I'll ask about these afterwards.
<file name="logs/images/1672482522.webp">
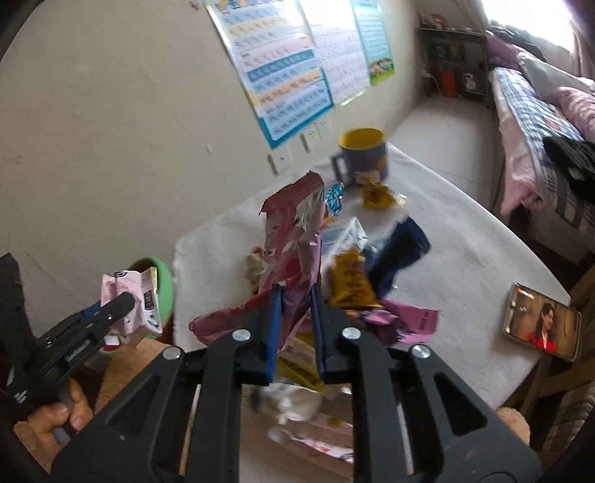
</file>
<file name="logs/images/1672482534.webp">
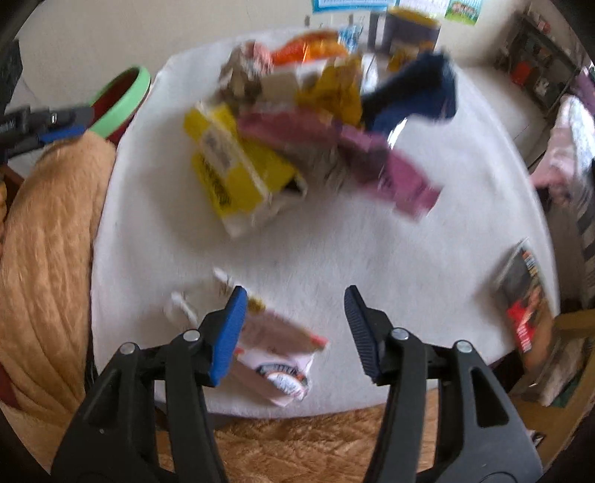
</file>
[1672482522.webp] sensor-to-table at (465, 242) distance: 26.0 centimeters
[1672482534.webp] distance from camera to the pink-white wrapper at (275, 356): 13.0 centimeters
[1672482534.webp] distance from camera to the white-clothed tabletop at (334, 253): 16.0 centimeters
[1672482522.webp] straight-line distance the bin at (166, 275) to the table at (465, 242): 49.6 centimeters
